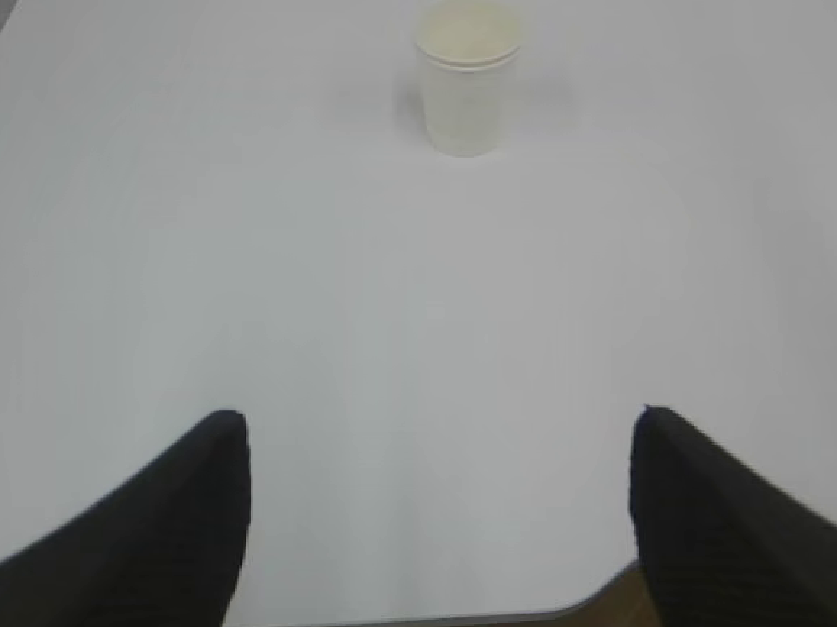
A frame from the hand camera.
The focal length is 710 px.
Need the left-right offset of the paper cup seen at <469, 73> wrt the fingertips. (in mm) Answer in JSON. Use signs: + is right.
Answer:
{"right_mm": 22}
How much more forward travel do the fingers need to be level with the paper cup seen at <469, 73> in mm? Answer in JSON.
Answer:
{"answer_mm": 355}
Report the paper cup seen at <469, 73>'s offset above or below the gripper's aim line in the gripper frame. (in mm) Answer in JSON. Count up as positive.
Answer:
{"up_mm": 31}
